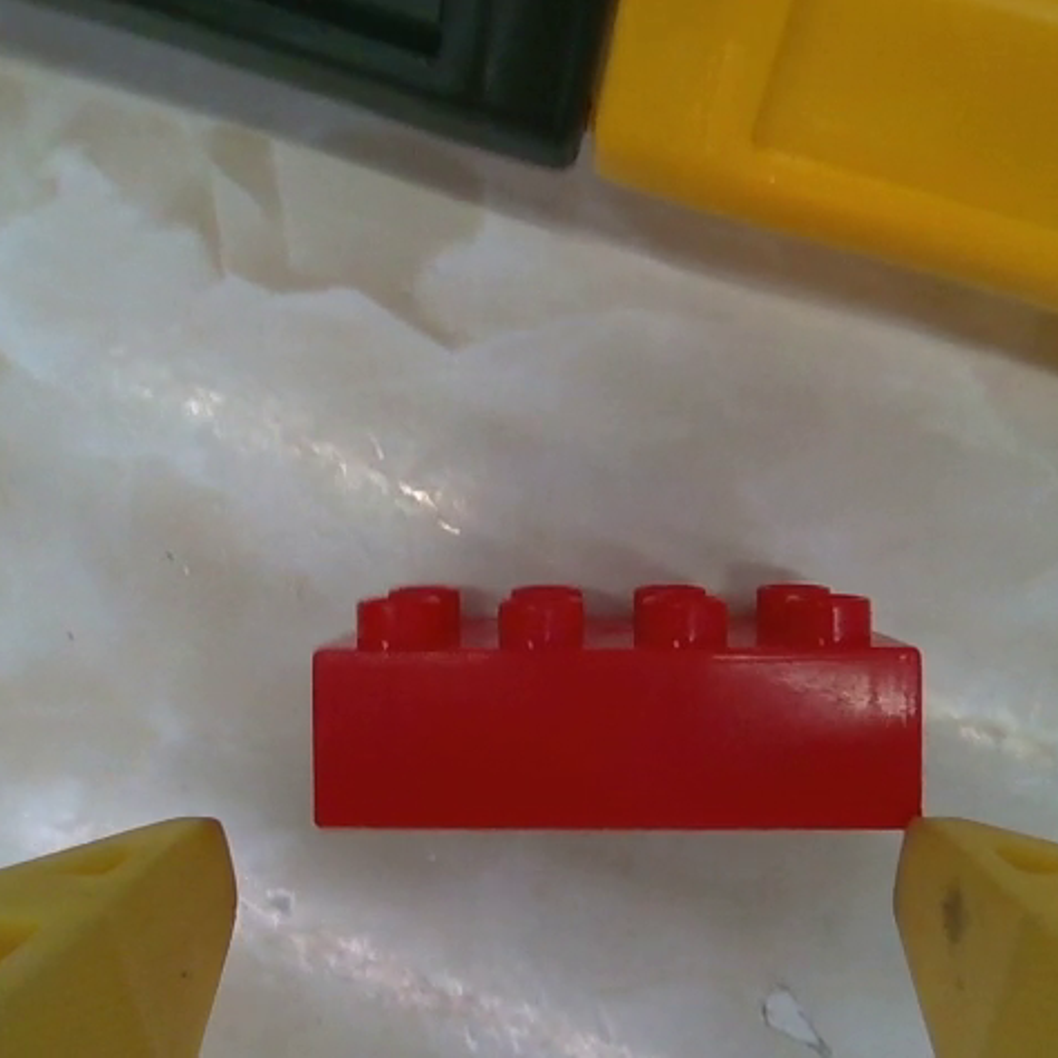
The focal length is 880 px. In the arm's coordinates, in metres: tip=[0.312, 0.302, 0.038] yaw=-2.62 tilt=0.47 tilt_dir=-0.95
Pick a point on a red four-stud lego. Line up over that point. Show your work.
Red four-stud lego: pixel (617, 726)
Spot straight below the gripper: (567, 857)
Error right in the image ≈ 0.005 m
Error up in the image ≈ 0.015 m
Image right, in the arm's axes = (cos(yaw), sin(yaw)) = (cos(-2.62), sin(-2.62)) = (-0.867, -0.498)
Image up, in the arm's axes = (-sin(yaw), cos(yaw)) = (0.498, -0.867)
Move = error right · image right + error up · image up = 0.005 · (-0.867, -0.498) + 0.015 · (0.498, -0.867) = (0.003, -0.015) m
Goal = tip + move = (0.312, 0.302) + (0.003, -0.015) = (0.315, 0.287) m
Distance to move = √(0.003² + (-0.015)²) = 0.015 m
Lined up before moving (within 0.02 m)? 0.015 < 0.02, so yes
